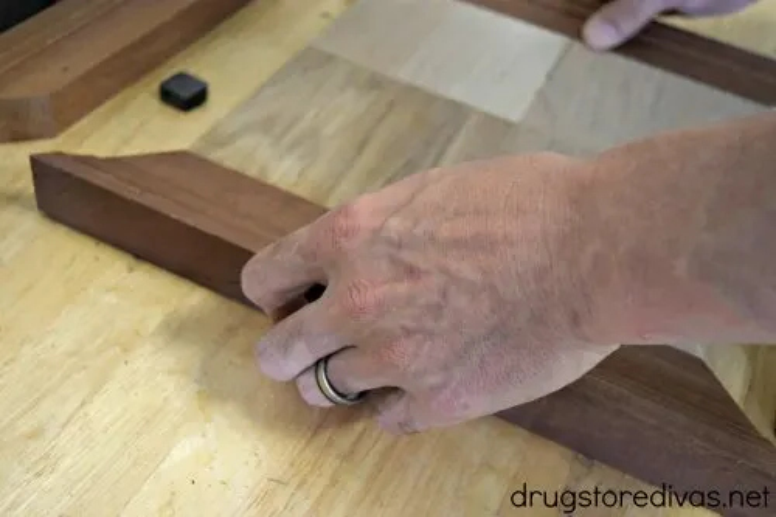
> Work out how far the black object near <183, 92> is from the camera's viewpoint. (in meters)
0.738
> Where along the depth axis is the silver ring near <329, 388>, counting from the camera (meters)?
0.600
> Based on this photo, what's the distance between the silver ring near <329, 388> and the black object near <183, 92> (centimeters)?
21.0
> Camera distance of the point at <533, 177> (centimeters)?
53.3
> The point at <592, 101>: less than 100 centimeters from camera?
yep
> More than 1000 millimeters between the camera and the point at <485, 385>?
nope
